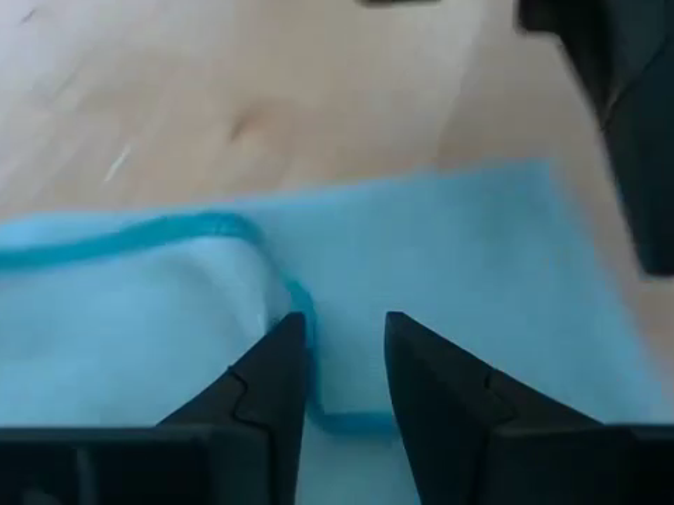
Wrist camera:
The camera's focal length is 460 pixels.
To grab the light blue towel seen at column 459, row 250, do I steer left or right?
right
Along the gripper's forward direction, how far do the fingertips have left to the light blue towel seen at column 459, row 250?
0.038 meters
